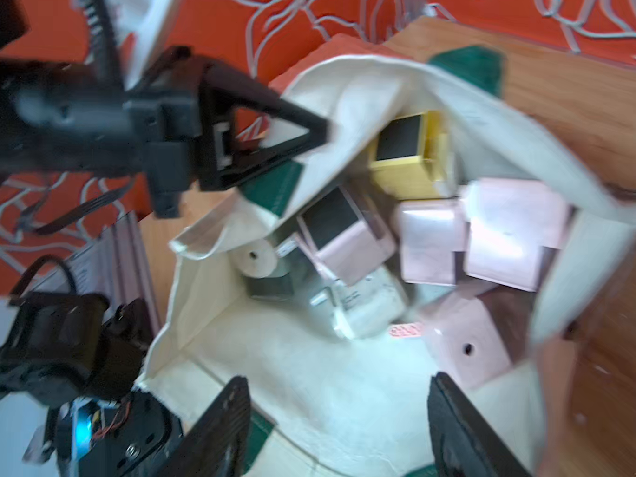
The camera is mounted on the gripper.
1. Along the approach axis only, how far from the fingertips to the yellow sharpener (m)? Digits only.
0.199
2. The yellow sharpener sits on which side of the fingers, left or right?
right
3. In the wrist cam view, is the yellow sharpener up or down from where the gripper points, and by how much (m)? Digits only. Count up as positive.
0.017
